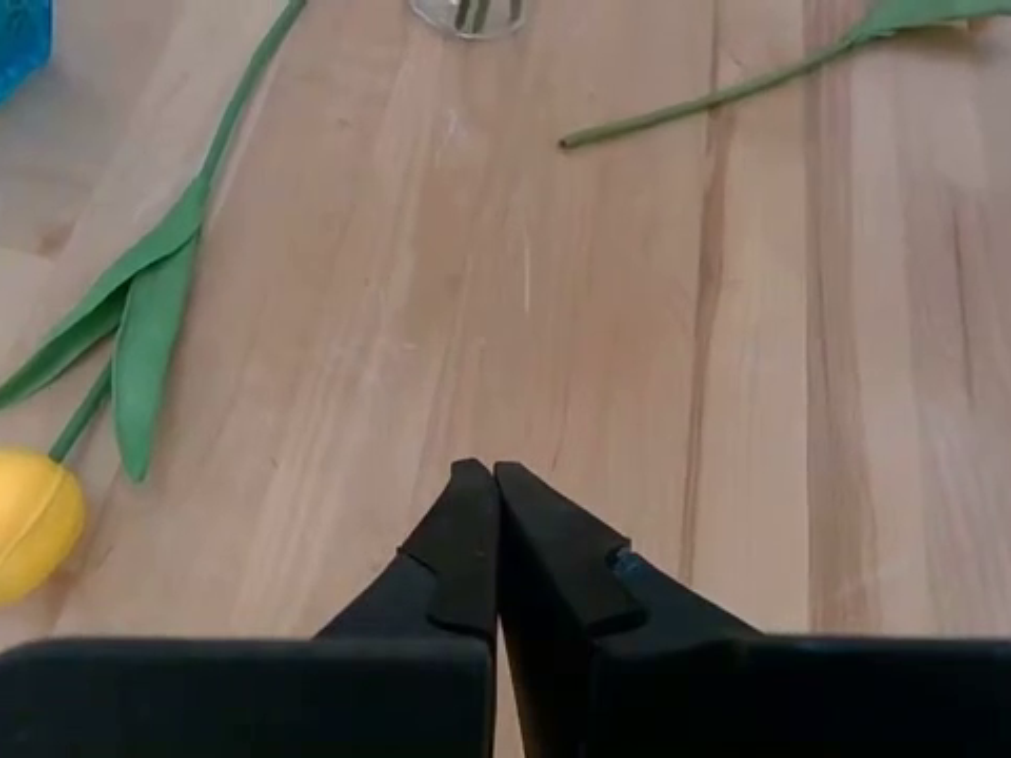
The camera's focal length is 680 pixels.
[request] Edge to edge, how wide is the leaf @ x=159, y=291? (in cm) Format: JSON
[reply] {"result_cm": 1.7}
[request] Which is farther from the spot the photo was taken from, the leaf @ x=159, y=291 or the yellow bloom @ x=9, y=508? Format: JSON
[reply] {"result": "leaf"}
